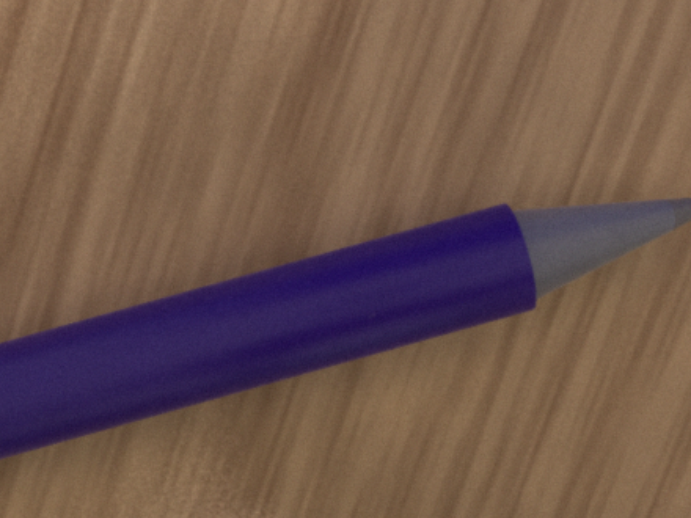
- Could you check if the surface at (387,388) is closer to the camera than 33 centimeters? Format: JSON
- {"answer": true}
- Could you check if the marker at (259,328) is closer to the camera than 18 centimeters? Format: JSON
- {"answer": true}
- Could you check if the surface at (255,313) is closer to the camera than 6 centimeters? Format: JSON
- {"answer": false}
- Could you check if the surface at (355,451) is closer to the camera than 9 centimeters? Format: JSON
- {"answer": false}
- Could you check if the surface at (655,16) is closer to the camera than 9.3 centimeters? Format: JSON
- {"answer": false}
